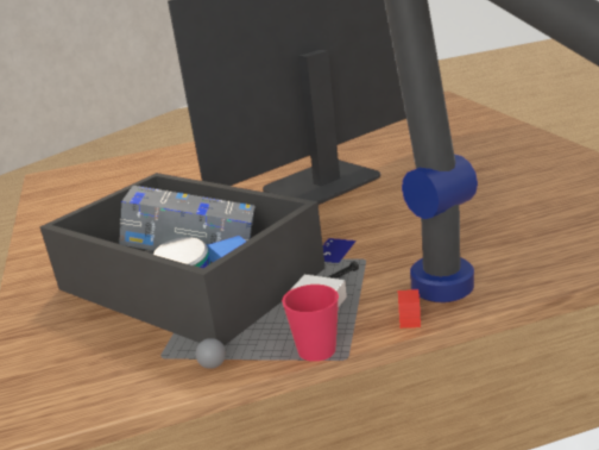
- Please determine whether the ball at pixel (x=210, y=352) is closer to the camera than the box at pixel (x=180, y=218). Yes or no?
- yes
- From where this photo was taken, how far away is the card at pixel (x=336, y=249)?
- Approximately 118.3 cm.
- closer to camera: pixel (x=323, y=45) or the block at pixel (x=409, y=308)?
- The block at pixel (x=409, y=308) is the nearer one.
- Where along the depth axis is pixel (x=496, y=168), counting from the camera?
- Roughly 144.2 cm.
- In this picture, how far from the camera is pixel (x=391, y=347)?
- Roughly 91.0 cm from the viewpoint.
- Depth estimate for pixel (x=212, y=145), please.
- About 127.1 cm.
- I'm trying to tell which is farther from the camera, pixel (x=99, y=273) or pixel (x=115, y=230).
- Pixel (x=115, y=230), I'd say.
